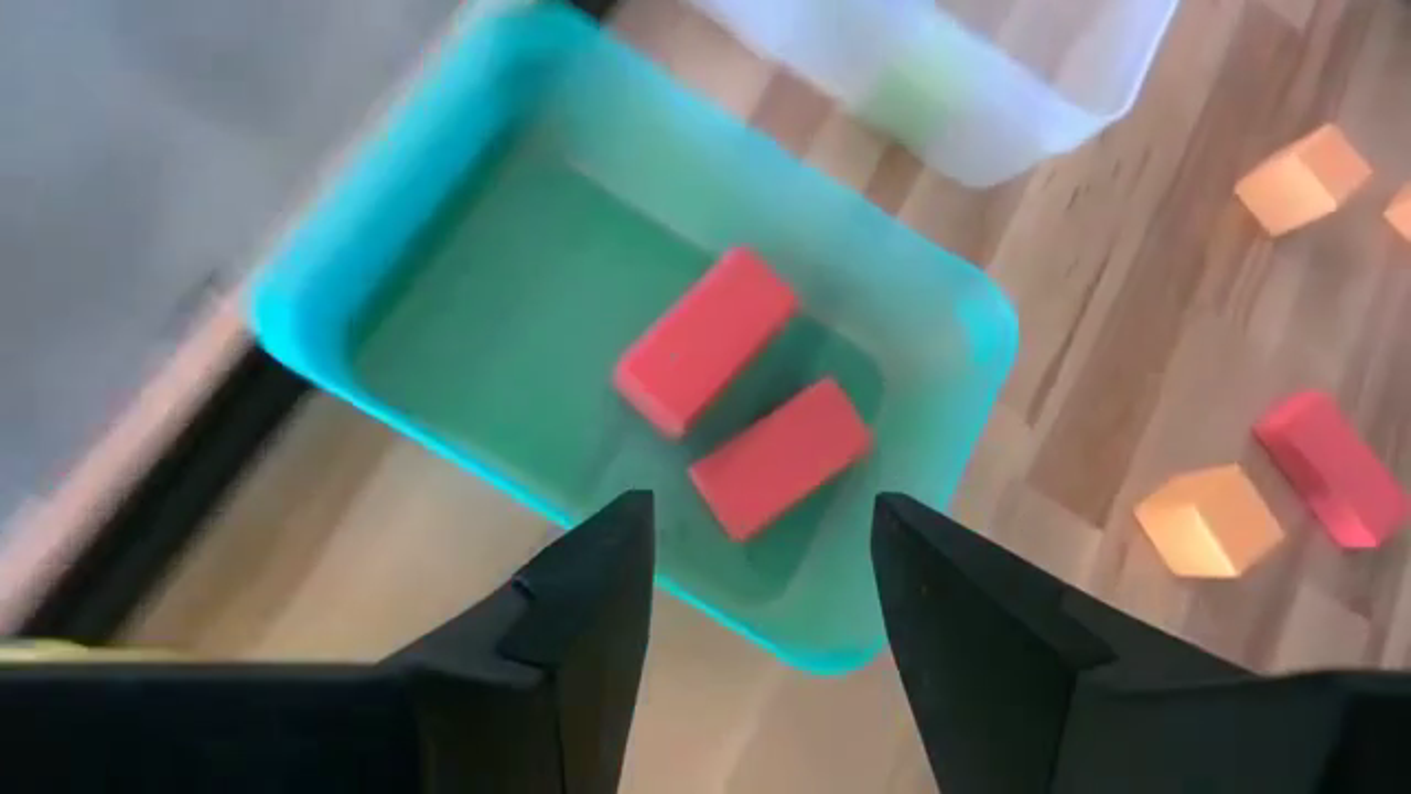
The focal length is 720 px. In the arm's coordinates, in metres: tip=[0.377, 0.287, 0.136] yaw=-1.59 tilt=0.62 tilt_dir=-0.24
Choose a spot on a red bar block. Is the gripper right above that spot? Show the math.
Red bar block: at (805, 442)
Where the gripper would land: (676, 562)
Gap right in the image ≈ 0.042 m
Gap up in the image ≈ 0.040 m
Image right, in the arm's axes = (cos(yaw), sin(yaw)) = (cos(-1.59), sin(-1.59)) = (-0.019, -1.000)
Image up, in the arm's axes = (-sin(yaw), cos(yaw)) = (1.000, -0.019)
Move = gap right × image right + gap up × image up = 0.042 × (-0.019, -1.000) + 0.040 × (1.000, -0.019) = (0.039, -0.043) m
New position = tip + move = (0.377, 0.287) + (0.039, -0.043) = (0.416, 0.244) m
Distance to move = √(0.039² + (-0.043)²) = 0.058 m
Lined up (within 0.02 m)? 0.058 ≥ 0.02, so no
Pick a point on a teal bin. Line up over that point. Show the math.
Teal bin: at (552, 188)
Where the gripper would land: (676, 562)
Gap right in the image ≈ -0.049 m
Gap up in the image ≈ 0.134 m
Image right, in the arm's axes = (cos(yaw), sin(yaw)) = (cos(-1.59), sin(-1.59)) = (-0.019, -1.000)
Image up, in the arm's axes = (-sin(yaw), cos(yaw)) = (1.000, -0.019)
Move = gap right × image right + gap up × image up = -0.049 × (-0.019, -1.000) + 0.134 × (1.000, -0.019) = (0.135, 0.046) m
New position = tip + move = (0.377, 0.287) + (0.135, 0.046) = (0.512, 0.333) m
Distance to move = √(0.135² + 0.046²) = 0.143 m
Lined up to begin with (within 0.02 m)? 0.143 ≥ 0.02, so no
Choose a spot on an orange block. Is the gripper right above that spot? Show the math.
Orange block: at (1207, 521)
Where the gripper would land: (676, 562)
Gap right in the image ≈ 0.190 m
Gap up in the image ≈ 0.015 m
Image right, in the arm's axes = (cos(yaw), sin(yaw)) = (cos(-1.59), sin(-1.59)) = (-0.019, -1.000)
Image up, in the arm's axes = (-sin(yaw), cos(yaw)) = (1.000, -0.019)
Move = gap right × image right + gap up × image up = 0.190 × (-0.019, -1.000) + 0.015 × (1.000, -0.019) = (0.011, -0.190) m
New position = tip + move = (0.377, 0.287) + (0.011, -0.190) = (0.388, 0.097) m
Distance to move = √(0.011² + (-0.190)²) = 0.190 m
Lined up (within 0.02 m)? 0.190 ≥ 0.02, so no
